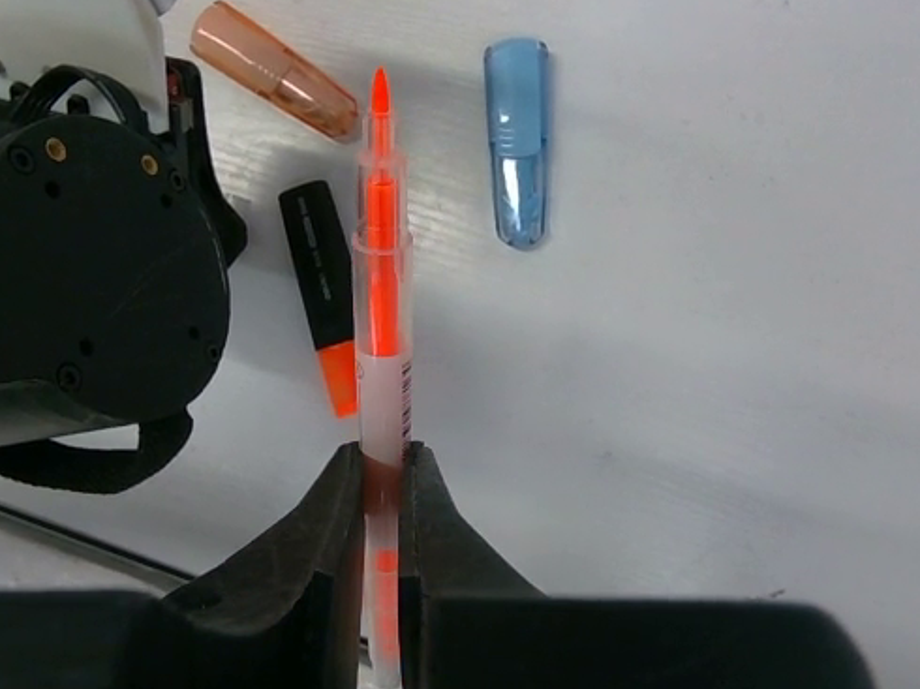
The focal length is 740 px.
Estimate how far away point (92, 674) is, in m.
0.032
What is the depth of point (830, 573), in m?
0.311
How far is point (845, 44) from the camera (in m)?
0.292
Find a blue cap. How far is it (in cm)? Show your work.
Pixel: (515, 137)
Endpoints: (516, 38), (516, 246)
Span in pixels = 246 - 38 = 208 px
Actual span ~ 8.5 cm
Distance = focal length * actual span / span in pixels = 740 * 8.5 / 208 = 30.2 cm
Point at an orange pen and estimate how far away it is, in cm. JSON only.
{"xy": [383, 282], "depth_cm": 11.6}
